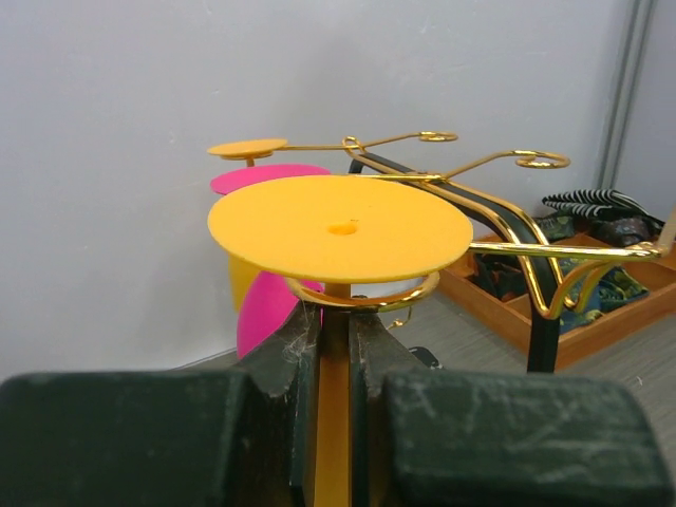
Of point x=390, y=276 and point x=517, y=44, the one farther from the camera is point x=517, y=44.
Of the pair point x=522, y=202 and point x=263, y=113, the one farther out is point x=522, y=202.
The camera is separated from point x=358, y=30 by 52 centimeters.
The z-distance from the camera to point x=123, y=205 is 48 centimeters.
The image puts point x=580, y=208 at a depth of 69 centimeters.
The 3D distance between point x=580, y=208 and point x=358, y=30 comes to 46 centimeters.
